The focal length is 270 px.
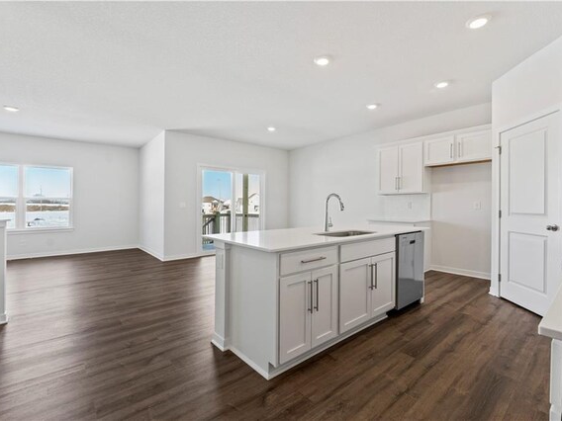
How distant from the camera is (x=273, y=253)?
5.98 feet

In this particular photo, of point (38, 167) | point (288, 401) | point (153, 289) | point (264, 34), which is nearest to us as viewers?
point (288, 401)

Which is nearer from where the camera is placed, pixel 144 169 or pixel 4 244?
pixel 4 244

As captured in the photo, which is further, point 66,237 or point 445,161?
point 66,237

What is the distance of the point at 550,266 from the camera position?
264 cm

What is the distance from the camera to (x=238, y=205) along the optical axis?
7054 mm

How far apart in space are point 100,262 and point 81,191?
222 centimetres

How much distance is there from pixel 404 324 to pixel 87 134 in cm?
698

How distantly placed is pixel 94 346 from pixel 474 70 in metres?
4.71

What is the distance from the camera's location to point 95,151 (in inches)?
274

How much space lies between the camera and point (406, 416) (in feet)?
4.89

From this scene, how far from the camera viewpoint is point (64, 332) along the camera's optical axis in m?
2.61

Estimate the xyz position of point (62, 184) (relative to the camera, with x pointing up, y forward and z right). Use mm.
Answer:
(613, 6680, -5076)

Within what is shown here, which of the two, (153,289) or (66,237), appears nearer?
(153,289)

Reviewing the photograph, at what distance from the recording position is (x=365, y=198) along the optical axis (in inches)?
226

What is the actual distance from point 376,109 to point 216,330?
3.92 meters

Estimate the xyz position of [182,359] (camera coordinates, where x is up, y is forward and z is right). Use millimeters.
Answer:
(-1131, 2124, -742)

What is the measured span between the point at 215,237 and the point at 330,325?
1179mm

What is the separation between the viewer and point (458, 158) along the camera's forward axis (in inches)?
159

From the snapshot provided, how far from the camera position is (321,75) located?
3219mm

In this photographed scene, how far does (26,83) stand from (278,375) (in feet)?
14.6

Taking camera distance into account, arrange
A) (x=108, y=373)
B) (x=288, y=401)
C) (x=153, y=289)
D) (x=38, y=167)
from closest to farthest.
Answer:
1. (x=288, y=401)
2. (x=108, y=373)
3. (x=153, y=289)
4. (x=38, y=167)

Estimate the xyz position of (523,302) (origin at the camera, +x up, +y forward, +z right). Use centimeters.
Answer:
(-104, 294, 273)
